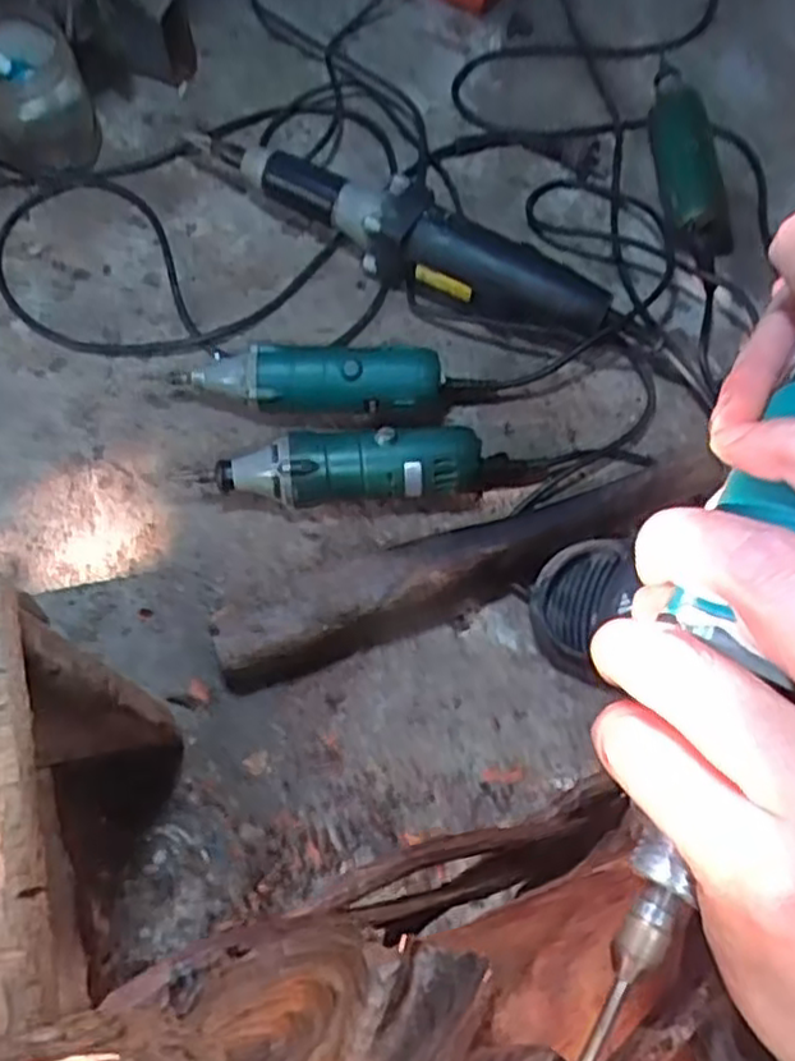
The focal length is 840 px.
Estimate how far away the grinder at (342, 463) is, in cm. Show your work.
Edge pixels: (204, 479), (480, 468)
Physical span ≈ 20.7 cm
Span in pixels = sqrt((480 - 204)^2 + (479 - 468)^2) = 276 px
Distance from the camera = focal length * physical span / span in pixels = 840 * 20.7 / 276 = 63.0 cm
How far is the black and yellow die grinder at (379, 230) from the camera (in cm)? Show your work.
Edge pixels: (204, 134), (571, 332)
Physical span ≈ 34.9 cm
Span in pixels = sqrt((571 - 204)^2 + (332 - 134)^2) = 417 px
Distance from the camera = focal length * physical span / span in pixels = 840 * 34.9 / 417 = 70.3 cm
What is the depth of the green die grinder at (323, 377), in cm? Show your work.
Edge pixels: (173, 377), (442, 380)
Physical span ≈ 21.0 cm
Span in pixels = sqrt((442 - 173)^2 + (380 - 377)^2) = 269 px
Distance from the camera = focal length * physical span / span in pixels = 840 * 21.0 / 269 = 65.6 cm
